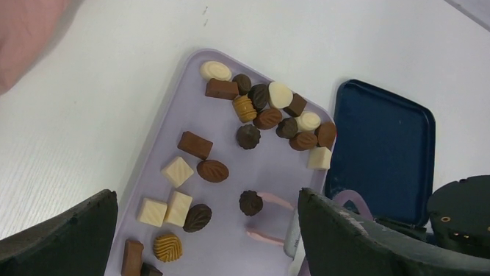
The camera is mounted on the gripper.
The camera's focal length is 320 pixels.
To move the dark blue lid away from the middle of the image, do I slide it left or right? Right
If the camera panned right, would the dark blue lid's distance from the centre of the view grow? No
